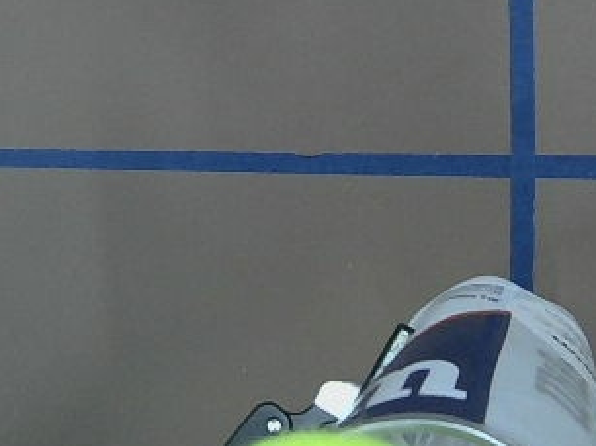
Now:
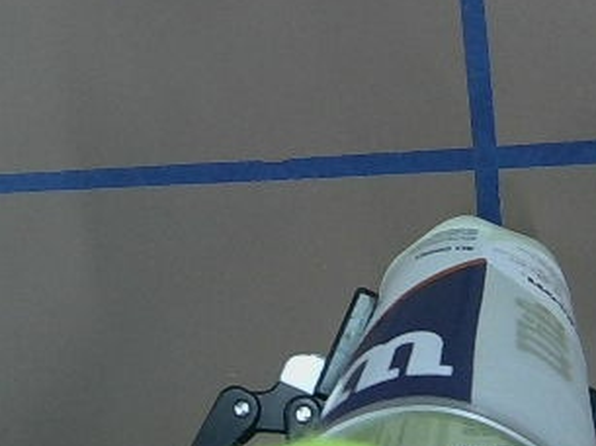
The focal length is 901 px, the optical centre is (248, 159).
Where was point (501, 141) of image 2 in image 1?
[540, 150]
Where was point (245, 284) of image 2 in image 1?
[266, 278]
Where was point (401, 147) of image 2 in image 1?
[438, 150]
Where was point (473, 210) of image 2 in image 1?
[506, 223]
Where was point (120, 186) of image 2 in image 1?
[149, 170]
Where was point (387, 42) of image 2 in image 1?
[433, 43]
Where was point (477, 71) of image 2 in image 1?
[521, 78]
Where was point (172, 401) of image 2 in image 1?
[181, 394]
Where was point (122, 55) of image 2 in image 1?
[165, 39]
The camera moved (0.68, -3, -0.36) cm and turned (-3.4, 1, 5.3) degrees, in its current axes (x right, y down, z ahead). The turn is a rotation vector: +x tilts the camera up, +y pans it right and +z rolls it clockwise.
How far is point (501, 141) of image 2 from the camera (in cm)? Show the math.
Match in image 1: (540, 150)
Lens distortion: small
With the camera's turn undone = (540, 150) rotated by (3.4, -1, -5.3) degrees = (519, 71)
Parallax in y = 71 - 141 = -70 px
Pixels from centre = 71 - 159 = -88 px
Depth = (focal length * move down - pixels from centre * move ahead) / parallax = (901 * (-3) - (-88) * (-0.36)) / (-70) = (-2703 - 31.68) / (-70) = -2734.68 / (-70) = 39.1 cm
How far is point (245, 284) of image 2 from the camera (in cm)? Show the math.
Match in image 1: (266, 278)
Lens distortion: small
With the camera's turn undone = (266, 278) rotated by (3.4, -1, -5.3) degrees = (259, 223)
Parallax in y = 223 - 284 = -61 px
Pixels from centre = 223 - 159 = 64 px
Depth = (focal length * move down - pixels from centre * move ahead) / parallax = (901 * (-3) - 64 * (-0.36)) / (-61) = (-2703 - (-23.04)) / (-61) = -2679.96 / (-61) = 43.9 cm
